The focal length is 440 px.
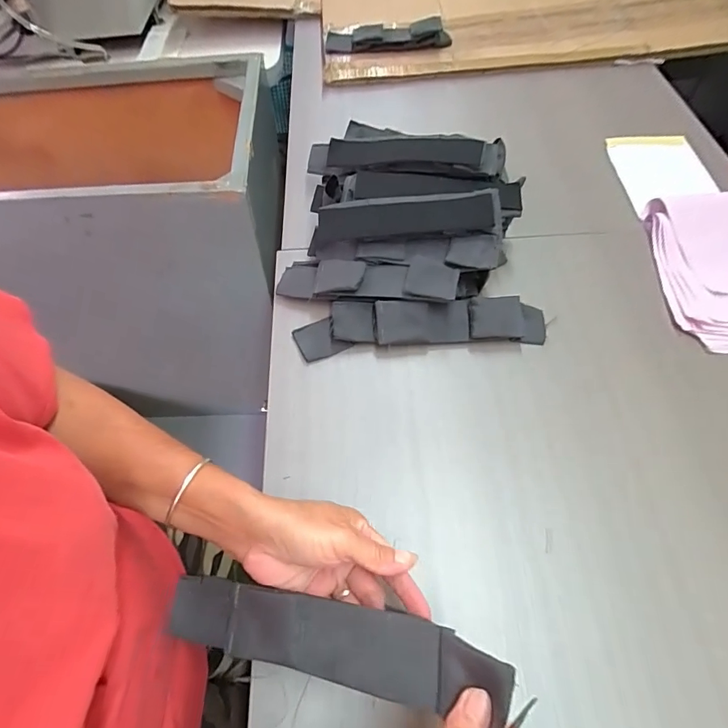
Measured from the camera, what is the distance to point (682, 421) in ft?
1.507

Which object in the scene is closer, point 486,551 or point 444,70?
point 486,551

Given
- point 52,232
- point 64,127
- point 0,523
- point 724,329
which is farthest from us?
point 64,127

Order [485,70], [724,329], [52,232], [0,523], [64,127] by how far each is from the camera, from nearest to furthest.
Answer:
[0,523]
[724,329]
[52,232]
[485,70]
[64,127]

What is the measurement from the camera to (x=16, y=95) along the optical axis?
87.5cm

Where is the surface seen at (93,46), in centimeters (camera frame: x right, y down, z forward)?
(-56.3, -65.7, 86.4)

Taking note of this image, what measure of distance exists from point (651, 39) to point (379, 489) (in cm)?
84.8

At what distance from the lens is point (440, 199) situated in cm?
49.4

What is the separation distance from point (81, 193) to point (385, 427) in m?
0.576

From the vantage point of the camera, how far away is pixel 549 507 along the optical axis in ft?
1.488

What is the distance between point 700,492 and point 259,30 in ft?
3.680

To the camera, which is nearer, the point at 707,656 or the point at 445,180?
the point at 707,656

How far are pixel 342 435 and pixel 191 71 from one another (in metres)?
0.821

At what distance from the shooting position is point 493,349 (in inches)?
18.87

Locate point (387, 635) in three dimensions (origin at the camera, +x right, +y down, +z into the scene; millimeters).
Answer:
(13, 171, 282)

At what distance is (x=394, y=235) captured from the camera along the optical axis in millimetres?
486

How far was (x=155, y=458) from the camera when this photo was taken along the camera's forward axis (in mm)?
303

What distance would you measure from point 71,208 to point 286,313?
436 mm

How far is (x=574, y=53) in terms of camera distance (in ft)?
2.527

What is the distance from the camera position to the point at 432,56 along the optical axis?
2.525ft

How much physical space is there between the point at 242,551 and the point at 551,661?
0.980 ft

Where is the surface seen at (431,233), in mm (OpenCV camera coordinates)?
(69, -140, 485)

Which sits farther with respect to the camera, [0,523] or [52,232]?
[52,232]
